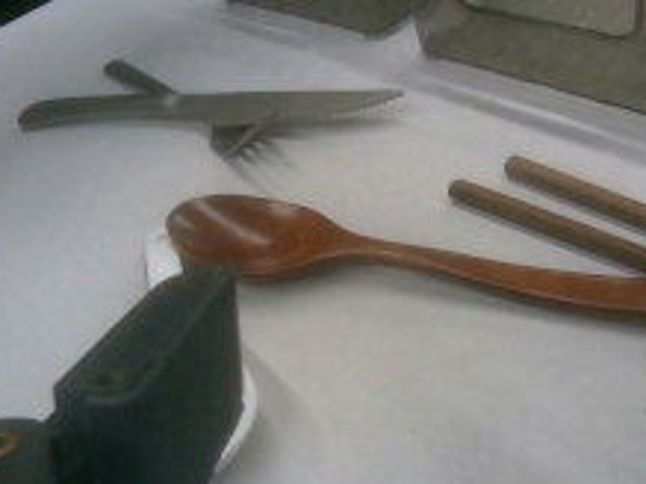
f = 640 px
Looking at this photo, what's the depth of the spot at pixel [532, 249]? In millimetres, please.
206 mm
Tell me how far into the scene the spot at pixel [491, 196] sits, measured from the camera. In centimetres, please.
22.3 cm
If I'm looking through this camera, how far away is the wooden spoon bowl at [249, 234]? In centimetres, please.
23.0 cm
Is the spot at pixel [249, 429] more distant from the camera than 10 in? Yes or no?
No
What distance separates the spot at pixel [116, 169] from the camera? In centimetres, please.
32.2 cm
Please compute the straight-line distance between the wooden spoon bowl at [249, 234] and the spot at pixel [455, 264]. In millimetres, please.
74 mm
